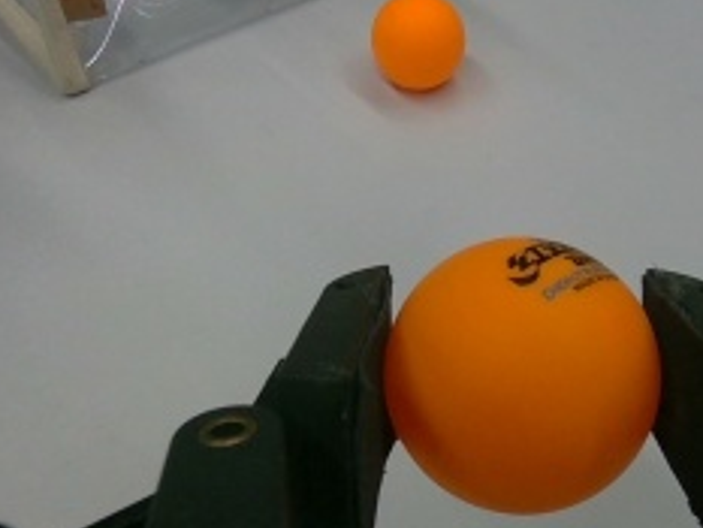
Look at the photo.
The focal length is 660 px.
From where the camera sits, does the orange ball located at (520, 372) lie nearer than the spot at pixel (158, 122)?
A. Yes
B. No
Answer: A. Yes
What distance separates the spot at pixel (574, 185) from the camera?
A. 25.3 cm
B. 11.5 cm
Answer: A. 25.3 cm
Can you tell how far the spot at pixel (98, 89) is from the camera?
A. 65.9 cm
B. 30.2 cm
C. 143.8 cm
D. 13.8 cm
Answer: B. 30.2 cm
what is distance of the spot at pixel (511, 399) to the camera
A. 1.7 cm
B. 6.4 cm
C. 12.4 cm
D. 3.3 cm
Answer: B. 6.4 cm
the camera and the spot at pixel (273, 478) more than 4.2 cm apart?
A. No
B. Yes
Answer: B. Yes
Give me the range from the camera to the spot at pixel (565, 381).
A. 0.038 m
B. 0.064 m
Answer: B. 0.064 m
